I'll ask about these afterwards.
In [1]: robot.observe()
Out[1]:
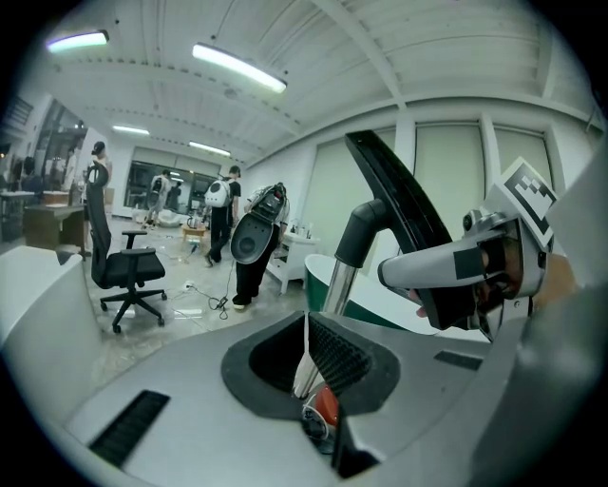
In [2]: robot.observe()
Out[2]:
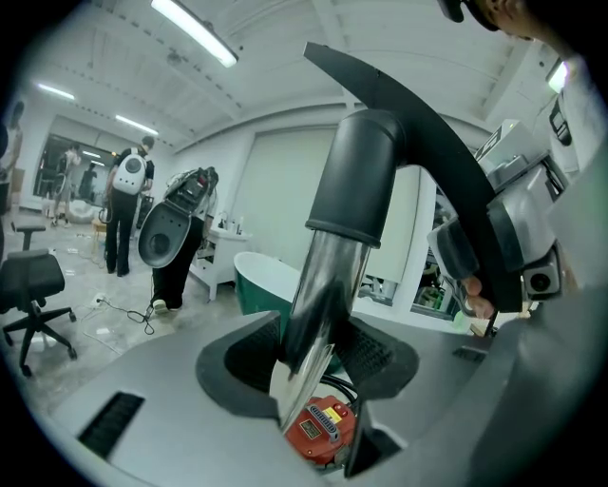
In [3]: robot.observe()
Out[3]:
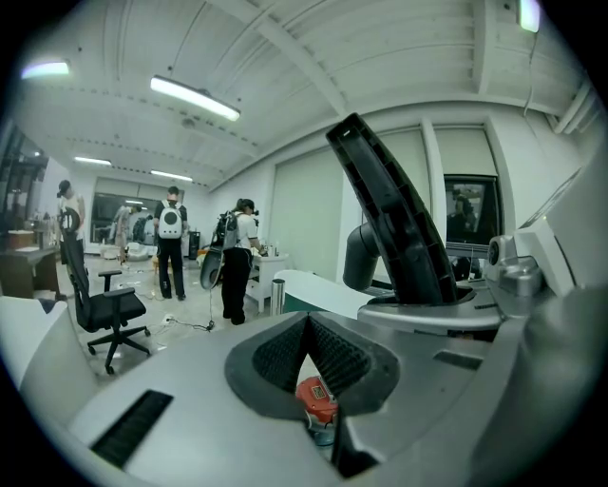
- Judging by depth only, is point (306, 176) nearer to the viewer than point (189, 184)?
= Yep.
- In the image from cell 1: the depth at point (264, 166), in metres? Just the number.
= 3.9
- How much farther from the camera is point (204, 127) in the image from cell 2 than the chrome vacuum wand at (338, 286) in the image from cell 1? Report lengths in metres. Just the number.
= 2.3
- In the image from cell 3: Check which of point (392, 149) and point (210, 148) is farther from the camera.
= point (210, 148)
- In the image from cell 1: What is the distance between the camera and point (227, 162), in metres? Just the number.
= 4.2
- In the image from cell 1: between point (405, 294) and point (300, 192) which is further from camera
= point (300, 192)
